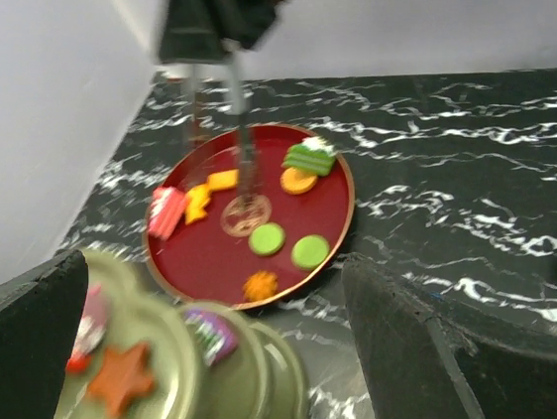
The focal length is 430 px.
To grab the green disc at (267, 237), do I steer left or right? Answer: right
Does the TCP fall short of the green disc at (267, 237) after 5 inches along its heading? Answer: yes
